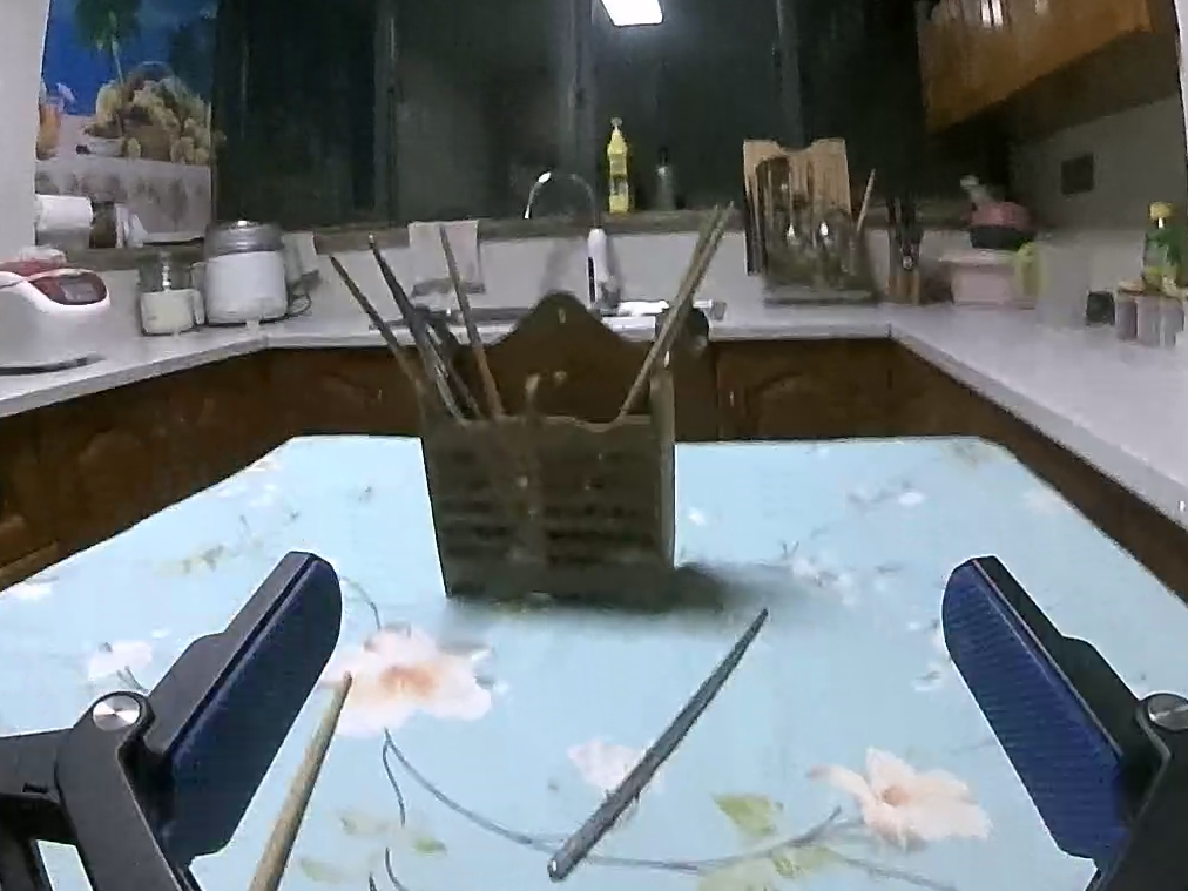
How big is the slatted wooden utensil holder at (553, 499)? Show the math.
Actual size ~ 19.0 cm
Edge pixels: (547, 297), (547, 593)
Size in pixels = 593 - 297 = 296 px
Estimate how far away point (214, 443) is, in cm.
139.8
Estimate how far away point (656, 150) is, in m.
2.113
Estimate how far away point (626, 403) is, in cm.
41.9
